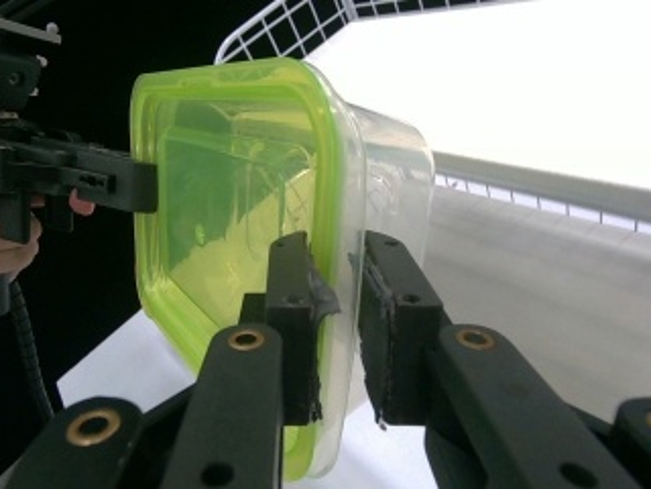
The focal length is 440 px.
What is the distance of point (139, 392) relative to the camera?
1.528ft

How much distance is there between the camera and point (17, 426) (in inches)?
46.83

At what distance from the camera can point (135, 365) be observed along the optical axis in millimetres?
499

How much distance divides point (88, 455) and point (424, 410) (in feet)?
0.171

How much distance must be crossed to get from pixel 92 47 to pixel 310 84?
115.0 centimetres

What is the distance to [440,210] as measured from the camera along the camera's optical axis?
462 millimetres

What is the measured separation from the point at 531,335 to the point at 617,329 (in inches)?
2.06

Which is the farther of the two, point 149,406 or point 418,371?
point 149,406

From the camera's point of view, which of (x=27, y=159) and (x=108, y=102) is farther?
(x=108, y=102)

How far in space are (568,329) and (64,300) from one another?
48.99 inches

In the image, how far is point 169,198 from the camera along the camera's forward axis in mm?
210

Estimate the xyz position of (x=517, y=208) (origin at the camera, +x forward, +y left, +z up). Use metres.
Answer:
(0.421, -0.177, 0.033)

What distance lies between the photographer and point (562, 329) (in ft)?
1.075

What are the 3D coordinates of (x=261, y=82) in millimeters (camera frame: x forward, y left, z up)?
(114, 17, 42)

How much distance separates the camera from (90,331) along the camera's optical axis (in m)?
1.252

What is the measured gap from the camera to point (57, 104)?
100.0 centimetres

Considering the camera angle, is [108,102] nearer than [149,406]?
No
